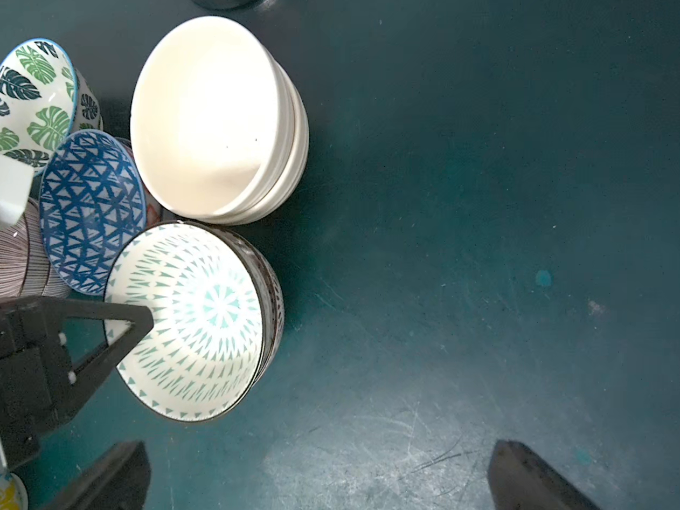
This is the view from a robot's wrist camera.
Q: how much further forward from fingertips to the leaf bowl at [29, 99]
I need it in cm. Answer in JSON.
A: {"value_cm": 33.8}
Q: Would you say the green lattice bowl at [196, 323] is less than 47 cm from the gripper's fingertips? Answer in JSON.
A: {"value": true}
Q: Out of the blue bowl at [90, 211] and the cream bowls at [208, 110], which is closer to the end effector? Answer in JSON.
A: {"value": "cream bowls"}
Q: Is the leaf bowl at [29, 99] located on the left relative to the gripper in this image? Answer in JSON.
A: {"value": true}
